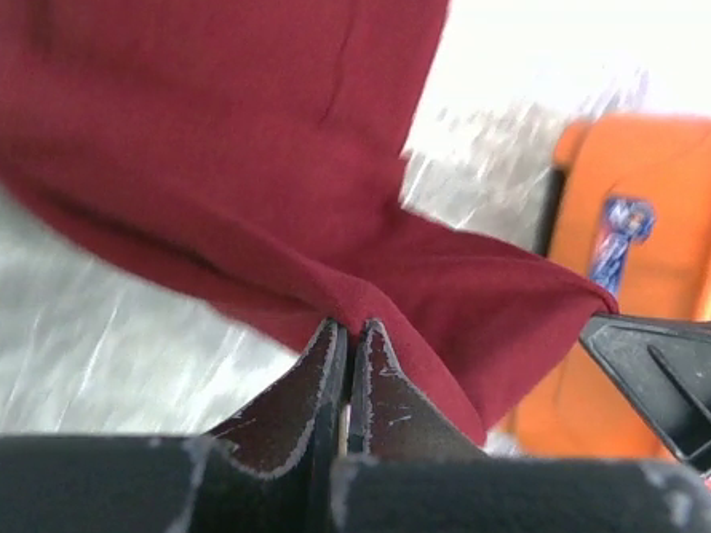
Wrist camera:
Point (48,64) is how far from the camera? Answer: 0.231m.
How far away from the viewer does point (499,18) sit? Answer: 0.452m.
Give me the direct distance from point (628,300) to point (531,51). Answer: 0.222m.
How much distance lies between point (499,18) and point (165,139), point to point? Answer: 0.293m.
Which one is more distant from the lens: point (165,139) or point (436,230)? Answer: Point (436,230).
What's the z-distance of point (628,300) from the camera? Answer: 0.516m.
